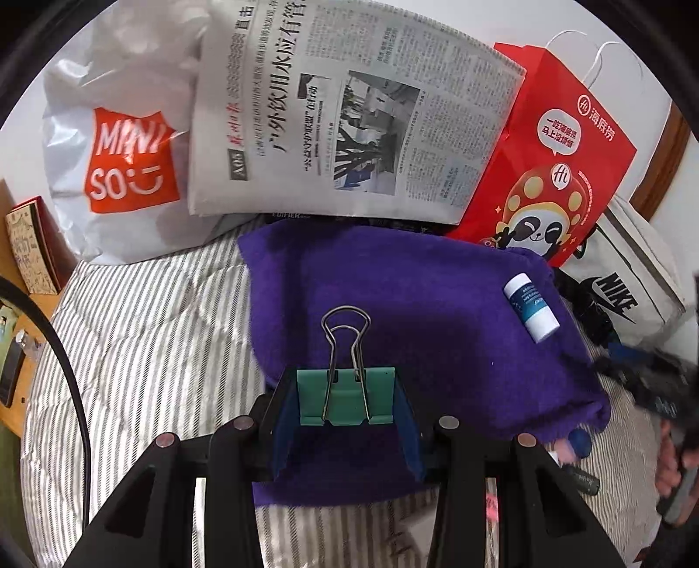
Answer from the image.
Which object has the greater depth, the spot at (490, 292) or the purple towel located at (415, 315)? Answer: The spot at (490, 292) lies farther out.
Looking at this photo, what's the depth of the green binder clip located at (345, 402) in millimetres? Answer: Somewhere near 110 mm.
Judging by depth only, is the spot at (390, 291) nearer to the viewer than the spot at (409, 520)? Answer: no
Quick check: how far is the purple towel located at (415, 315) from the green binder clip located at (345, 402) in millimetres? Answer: Roughly 139 mm.
